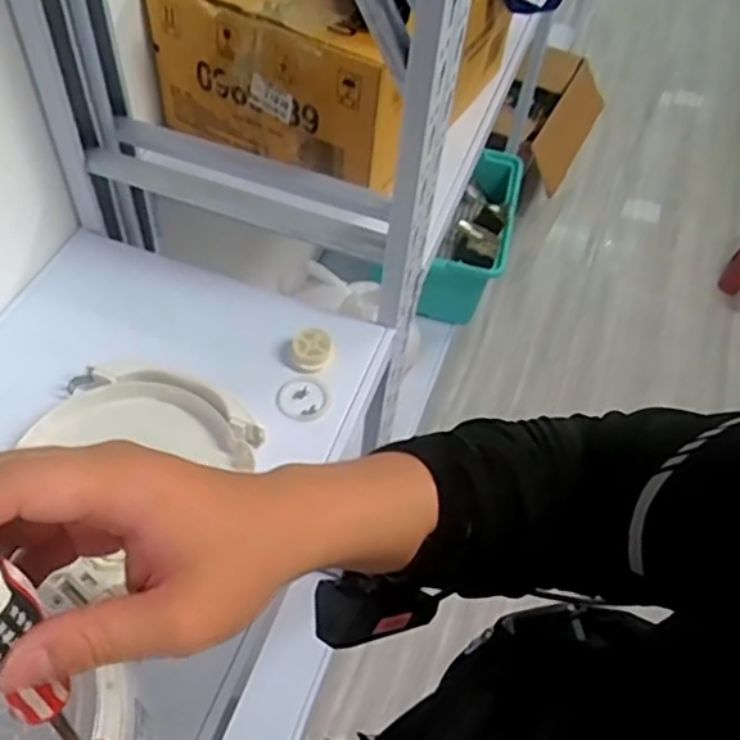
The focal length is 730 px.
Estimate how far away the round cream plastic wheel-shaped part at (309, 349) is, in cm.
78.4
